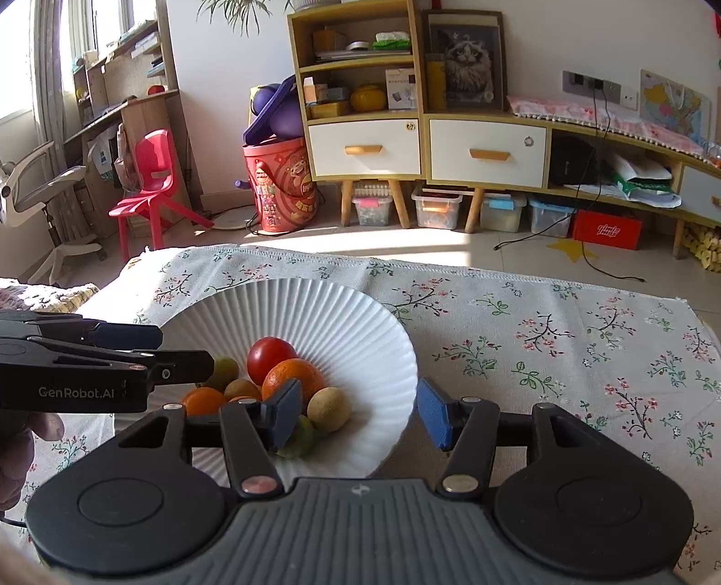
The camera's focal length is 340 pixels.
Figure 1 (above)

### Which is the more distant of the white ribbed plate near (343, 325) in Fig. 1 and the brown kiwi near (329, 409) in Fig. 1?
the white ribbed plate

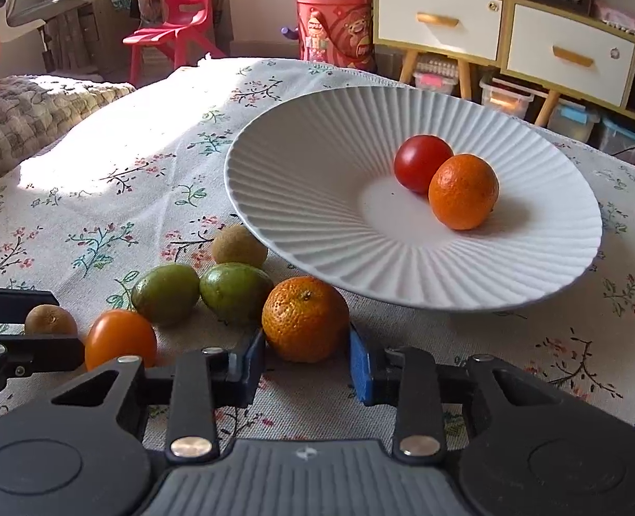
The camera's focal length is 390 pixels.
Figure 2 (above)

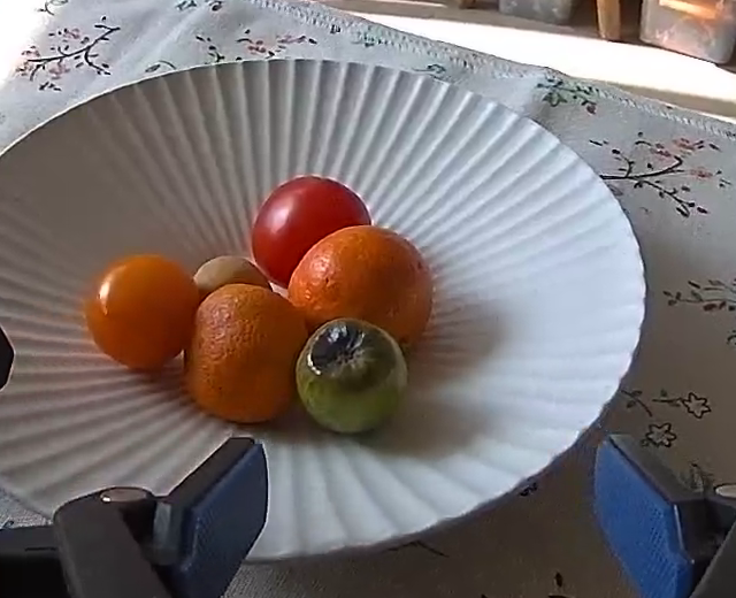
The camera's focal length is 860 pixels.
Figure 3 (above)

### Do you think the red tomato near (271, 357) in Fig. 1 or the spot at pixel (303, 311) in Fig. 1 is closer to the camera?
the red tomato near (271, 357) in Fig. 1

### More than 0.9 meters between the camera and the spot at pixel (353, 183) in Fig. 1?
yes

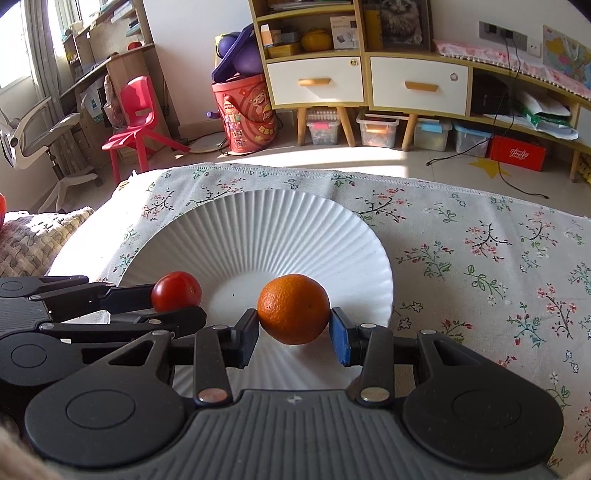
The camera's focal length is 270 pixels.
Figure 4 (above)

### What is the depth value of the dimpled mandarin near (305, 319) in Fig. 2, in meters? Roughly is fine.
about 0.13 meters

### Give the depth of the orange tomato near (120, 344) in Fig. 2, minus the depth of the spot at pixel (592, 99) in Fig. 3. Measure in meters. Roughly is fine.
-0.24 meters

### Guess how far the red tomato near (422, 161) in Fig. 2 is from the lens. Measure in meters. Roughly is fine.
about 0.22 meters

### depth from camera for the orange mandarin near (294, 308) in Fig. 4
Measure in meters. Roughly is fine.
about 0.13 meters

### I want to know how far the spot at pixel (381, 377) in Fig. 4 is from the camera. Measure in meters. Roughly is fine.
about 0.06 meters

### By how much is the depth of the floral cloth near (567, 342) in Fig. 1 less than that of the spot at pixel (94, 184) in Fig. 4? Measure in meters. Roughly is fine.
1.15 meters

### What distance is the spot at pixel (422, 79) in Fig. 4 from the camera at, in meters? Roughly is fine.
about 0.75 meters

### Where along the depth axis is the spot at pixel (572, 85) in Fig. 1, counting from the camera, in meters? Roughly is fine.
about 0.89 meters

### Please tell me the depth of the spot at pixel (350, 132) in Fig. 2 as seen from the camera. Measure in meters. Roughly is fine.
about 0.25 meters

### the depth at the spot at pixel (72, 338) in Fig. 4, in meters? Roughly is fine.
about 0.09 meters

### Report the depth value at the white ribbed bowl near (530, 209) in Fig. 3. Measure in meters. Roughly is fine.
about 0.27 meters

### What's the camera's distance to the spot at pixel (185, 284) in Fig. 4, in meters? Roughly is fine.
about 0.17 meters

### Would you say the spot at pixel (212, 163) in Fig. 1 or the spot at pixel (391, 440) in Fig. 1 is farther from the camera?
the spot at pixel (212, 163) in Fig. 1

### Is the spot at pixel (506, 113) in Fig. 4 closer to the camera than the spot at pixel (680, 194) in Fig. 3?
no

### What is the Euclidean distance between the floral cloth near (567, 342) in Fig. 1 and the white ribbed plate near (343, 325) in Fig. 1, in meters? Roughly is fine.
about 0.19 meters

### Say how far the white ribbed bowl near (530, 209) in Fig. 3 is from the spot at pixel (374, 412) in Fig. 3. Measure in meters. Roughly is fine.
about 0.10 meters

